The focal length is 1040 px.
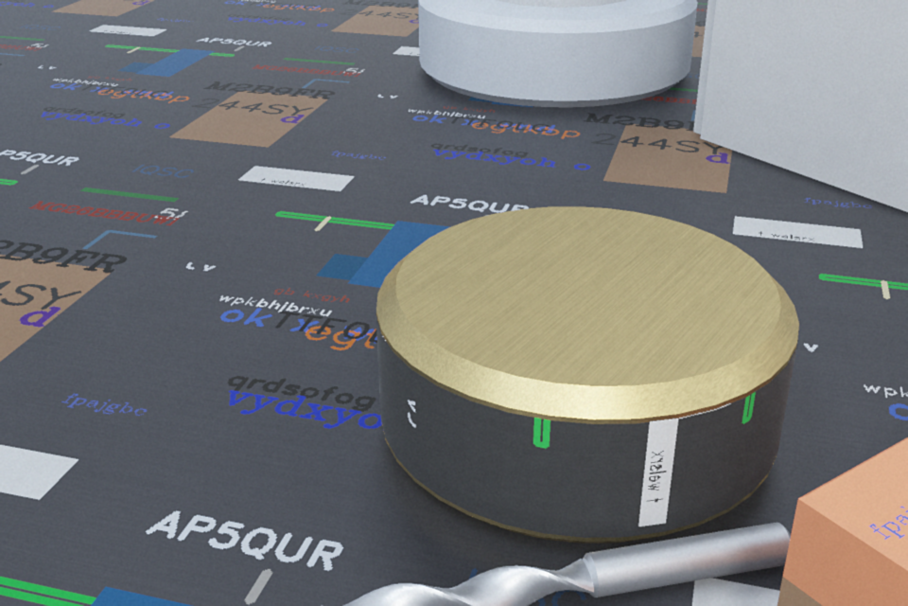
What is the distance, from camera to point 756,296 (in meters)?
0.205

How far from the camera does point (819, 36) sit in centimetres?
33.3

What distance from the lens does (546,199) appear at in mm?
338

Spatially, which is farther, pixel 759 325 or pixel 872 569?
pixel 759 325

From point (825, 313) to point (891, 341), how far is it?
0.061ft

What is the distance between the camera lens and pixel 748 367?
7.30 inches

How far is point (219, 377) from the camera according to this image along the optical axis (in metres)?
0.245

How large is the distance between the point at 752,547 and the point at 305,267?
0.512 feet

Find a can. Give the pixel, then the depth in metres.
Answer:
(584, 372), 0.181 metres

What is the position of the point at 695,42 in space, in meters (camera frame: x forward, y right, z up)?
(0.508, 0.118, 0.128)

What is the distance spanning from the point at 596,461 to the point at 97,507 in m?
0.098

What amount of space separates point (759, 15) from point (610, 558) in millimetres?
233

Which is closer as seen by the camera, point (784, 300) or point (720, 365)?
point (720, 365)

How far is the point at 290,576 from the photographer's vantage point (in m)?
0.187

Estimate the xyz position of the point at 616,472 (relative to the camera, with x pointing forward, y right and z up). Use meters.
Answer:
(0.181, 0.028, -0.030)

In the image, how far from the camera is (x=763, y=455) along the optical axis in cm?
19.8

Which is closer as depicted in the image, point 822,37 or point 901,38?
point 901,38

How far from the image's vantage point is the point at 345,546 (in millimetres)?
194
